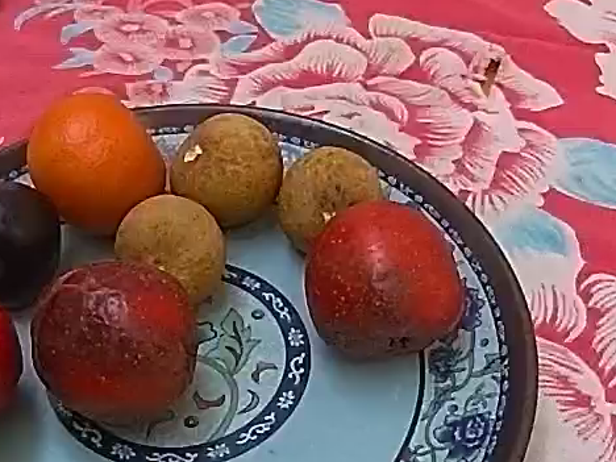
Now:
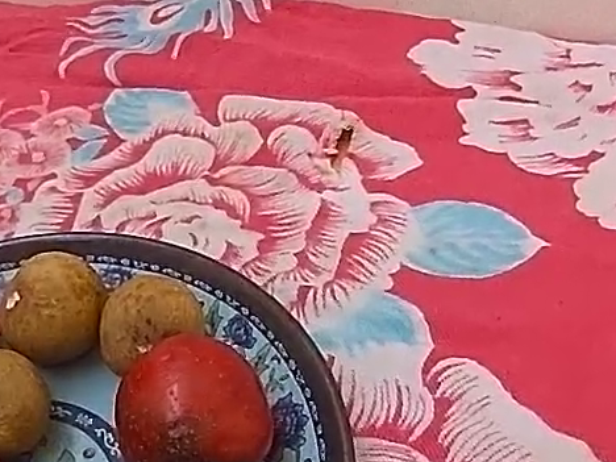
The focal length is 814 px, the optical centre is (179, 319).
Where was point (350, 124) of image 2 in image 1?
[498, 56]
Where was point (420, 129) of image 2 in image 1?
[561, 73]
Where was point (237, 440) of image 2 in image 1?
[436, 303]
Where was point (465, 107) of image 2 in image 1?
[601, 60]
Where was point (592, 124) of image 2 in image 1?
out of view
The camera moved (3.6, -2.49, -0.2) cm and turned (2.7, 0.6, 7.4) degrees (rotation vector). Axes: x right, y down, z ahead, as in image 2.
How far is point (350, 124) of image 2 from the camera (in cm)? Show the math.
Same point in image 1: (498, 56)
Lens distortion: too large to triangulate
Depth ≈ 25.0 cm
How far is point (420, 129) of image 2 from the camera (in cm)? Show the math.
Same point in image 1: (561, 73)
Lens distortion: too large to triangulate
Depth ≈ 24.5 cm
